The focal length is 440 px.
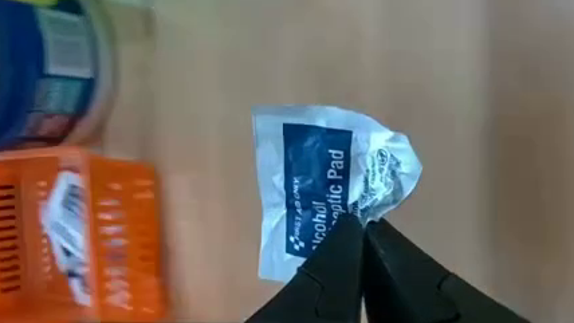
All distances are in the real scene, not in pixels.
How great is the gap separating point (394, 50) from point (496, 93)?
0.155ft

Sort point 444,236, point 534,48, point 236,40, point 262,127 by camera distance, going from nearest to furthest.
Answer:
point 262,127
point 534,48
point 444,236
point 236,40

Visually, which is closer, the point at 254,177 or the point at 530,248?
the point at 530,248

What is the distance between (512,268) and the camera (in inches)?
6.68

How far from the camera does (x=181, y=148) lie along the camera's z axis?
25.2 cm

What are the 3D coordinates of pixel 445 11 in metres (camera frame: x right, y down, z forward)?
(0.067, -0.063, 0.176)

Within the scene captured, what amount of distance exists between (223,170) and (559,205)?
161 mm

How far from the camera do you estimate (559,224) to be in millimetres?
160

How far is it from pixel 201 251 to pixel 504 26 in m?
0.190

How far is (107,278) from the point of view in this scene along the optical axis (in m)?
0.222

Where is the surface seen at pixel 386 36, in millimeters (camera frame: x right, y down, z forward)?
(44, -55, 190)

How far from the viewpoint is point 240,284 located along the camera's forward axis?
0.780 ft

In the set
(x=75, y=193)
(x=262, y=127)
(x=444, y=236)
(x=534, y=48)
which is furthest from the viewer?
(x=75, y=193)

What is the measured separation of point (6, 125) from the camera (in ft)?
0.752

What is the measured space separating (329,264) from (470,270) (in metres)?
0.127

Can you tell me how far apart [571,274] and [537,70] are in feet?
0.267

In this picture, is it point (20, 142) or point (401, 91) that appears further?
point (20, 142)

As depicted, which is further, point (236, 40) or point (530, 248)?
point (236, 40)

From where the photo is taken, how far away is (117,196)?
0.766 feet

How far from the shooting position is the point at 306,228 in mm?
108

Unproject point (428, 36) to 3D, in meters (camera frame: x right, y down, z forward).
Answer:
(0.060, -0.053, 0.181)

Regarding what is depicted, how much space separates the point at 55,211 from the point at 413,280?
276 millimetres

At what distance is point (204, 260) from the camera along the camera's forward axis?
0.249 meters
